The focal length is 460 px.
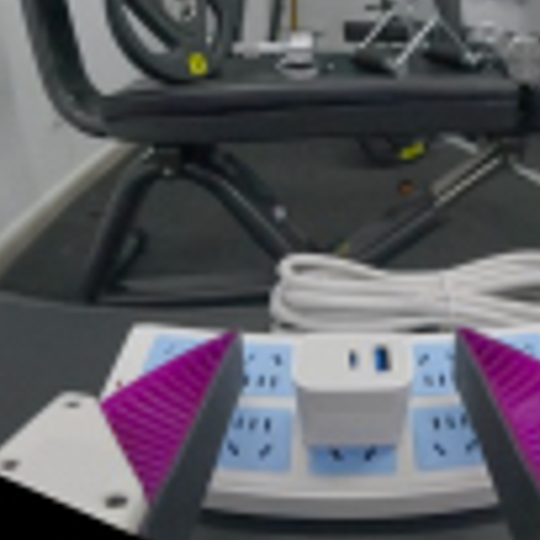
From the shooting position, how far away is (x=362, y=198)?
1660 millimetres

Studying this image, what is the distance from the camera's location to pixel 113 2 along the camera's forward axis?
54.2cm

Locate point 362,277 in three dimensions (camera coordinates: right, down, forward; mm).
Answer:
(55, 6, 275)

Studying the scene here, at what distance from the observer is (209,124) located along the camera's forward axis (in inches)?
24.62

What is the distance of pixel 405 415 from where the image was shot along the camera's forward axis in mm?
167

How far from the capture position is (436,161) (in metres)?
1.881

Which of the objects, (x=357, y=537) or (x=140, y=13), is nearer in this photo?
(x=357, y=537)

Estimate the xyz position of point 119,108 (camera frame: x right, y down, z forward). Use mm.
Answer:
(-237, -231, 650)

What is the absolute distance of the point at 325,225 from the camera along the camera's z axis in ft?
4.975

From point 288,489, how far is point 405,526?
0.187 feet

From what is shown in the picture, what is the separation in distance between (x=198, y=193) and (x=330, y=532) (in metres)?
1.661

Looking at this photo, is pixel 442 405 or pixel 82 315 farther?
pixel 82 315

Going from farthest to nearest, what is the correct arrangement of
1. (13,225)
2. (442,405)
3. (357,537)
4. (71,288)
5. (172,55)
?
(13,225), (71,288), (172,55), (442,405), (357,537)

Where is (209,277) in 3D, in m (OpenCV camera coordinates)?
(-0.141, 0.022, 1.068)

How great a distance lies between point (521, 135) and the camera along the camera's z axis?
64.7 cm

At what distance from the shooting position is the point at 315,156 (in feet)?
6.667

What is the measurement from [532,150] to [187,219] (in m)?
1.674

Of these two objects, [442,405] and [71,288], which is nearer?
[442,405]

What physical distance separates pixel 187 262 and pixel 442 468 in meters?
1.246

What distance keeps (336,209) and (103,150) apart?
3.358 feet

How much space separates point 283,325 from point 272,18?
340.8cm

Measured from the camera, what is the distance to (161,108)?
0.621 meters

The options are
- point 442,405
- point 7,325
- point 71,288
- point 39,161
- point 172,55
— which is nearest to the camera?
point 442,405
